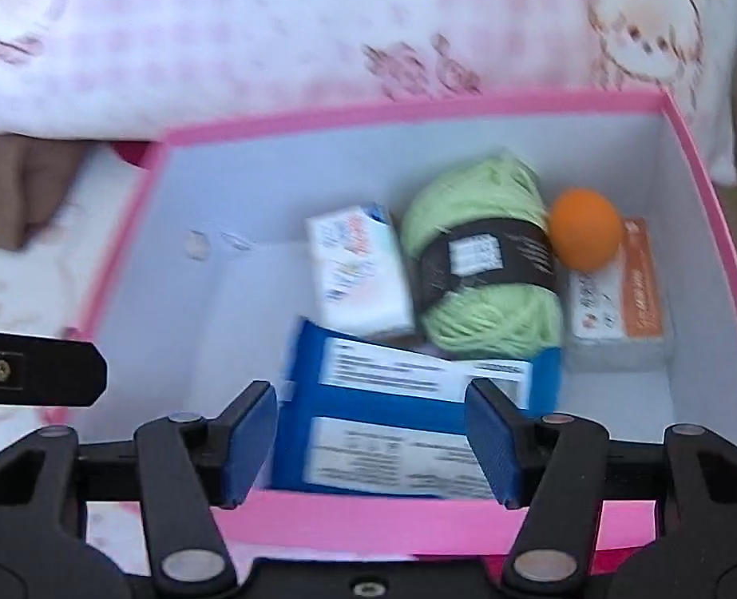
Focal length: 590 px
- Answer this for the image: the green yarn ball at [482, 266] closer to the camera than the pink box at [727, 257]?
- No.
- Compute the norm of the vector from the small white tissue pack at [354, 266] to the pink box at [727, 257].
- Around 0.179 m.
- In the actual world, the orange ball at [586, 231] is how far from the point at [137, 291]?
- Just about 0.231 m.
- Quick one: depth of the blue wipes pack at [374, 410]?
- Roughly 0.254 m from the viewpoint.
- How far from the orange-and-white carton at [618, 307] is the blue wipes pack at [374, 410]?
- About 0.137 m.
